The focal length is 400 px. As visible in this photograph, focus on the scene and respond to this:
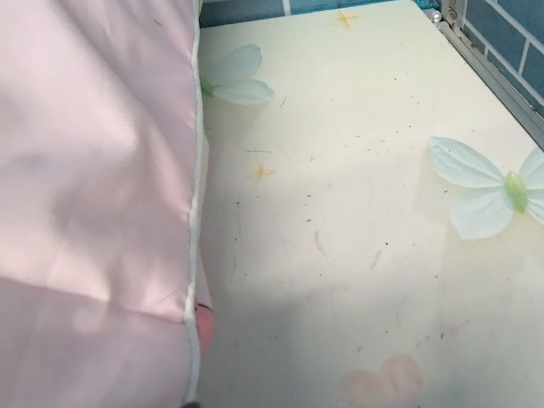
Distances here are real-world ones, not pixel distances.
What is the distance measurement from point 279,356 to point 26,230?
4.47 inches

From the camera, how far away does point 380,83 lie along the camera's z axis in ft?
1.02

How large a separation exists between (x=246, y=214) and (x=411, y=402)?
0.13 metres

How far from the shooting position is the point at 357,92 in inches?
12.11

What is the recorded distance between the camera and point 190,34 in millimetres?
228

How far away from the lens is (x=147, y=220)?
150 millimetres

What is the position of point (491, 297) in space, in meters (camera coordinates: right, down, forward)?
(0.114, 0.047, 0.190)

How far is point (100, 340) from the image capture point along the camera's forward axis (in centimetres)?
12.2

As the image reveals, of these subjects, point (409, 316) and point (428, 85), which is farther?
point (428, 85)

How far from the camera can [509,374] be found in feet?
0.55

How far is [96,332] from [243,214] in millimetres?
137

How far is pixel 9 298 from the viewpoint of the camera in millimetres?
119

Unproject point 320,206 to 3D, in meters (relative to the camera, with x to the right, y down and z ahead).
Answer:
(0.031, 0.002, 0.247)

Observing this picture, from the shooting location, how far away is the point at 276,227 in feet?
0.80

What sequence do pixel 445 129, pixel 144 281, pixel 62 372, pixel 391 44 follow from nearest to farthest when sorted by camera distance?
pixel 62 372
pixel 144 281
pixel 445 129
pixel 391 44

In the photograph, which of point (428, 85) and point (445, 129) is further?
point (428, 85)

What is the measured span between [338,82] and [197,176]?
0.597 feet

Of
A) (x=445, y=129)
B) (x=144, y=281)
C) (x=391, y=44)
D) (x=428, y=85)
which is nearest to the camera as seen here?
(x=144, y=281)

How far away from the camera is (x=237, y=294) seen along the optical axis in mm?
223

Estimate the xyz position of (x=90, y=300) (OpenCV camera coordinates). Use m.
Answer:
(-0.045, 0.023, 0.128)

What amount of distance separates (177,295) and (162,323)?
0.01m

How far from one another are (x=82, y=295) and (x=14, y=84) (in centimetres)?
6.5
